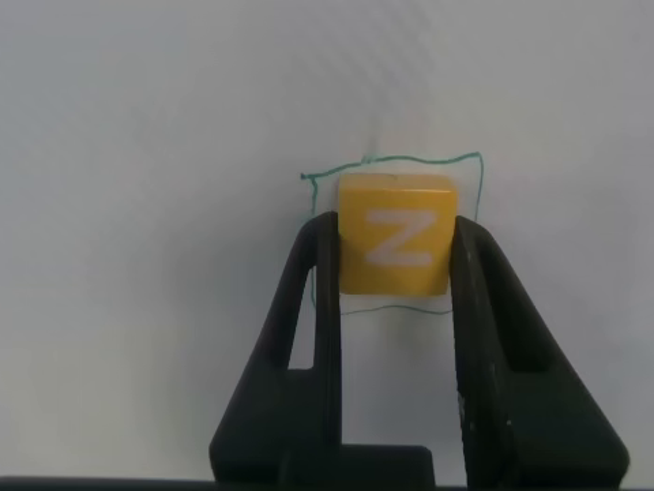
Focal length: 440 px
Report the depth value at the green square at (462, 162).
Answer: Roughly 12.3 centimetres from the viewpoint.
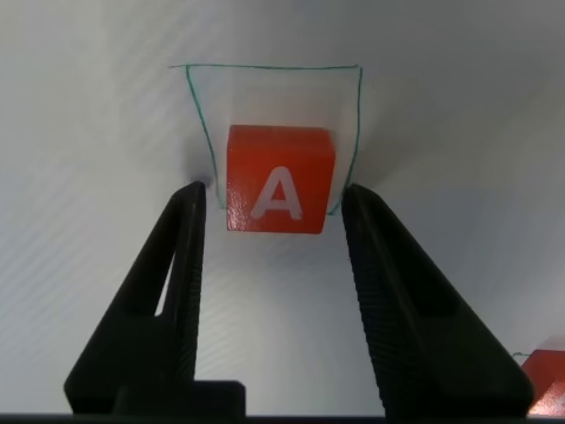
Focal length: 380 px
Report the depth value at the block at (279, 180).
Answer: Roughly 10.8 centimetres from the viewpoint.
